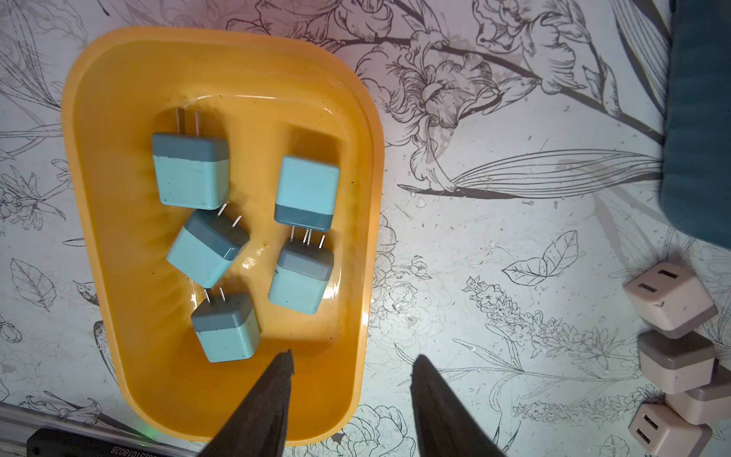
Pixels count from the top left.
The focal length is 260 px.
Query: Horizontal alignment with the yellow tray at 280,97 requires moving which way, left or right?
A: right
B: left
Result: B
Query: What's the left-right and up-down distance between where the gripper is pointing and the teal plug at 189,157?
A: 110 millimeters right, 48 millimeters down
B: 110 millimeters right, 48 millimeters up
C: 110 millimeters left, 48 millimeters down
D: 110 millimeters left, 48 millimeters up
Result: D
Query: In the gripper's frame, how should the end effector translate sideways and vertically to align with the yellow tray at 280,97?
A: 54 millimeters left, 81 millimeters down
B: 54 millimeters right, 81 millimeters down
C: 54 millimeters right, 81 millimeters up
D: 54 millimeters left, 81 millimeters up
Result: D
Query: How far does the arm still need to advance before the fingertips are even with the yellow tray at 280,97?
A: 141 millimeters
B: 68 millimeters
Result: A
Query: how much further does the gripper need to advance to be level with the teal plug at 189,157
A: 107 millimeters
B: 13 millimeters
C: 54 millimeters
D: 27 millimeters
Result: A
